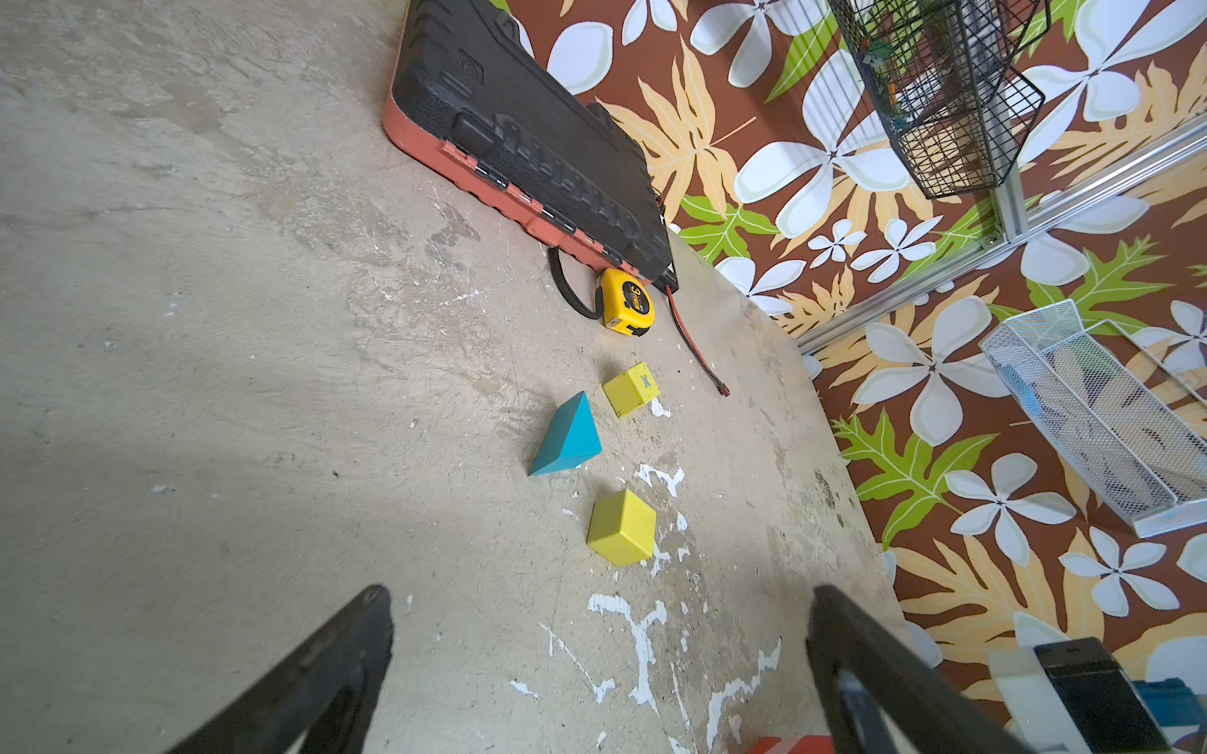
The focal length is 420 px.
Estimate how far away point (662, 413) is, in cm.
39.7
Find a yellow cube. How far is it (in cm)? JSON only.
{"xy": [622, 516], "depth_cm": 25.6}
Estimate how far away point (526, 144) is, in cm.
30.9
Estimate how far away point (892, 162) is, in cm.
62.8
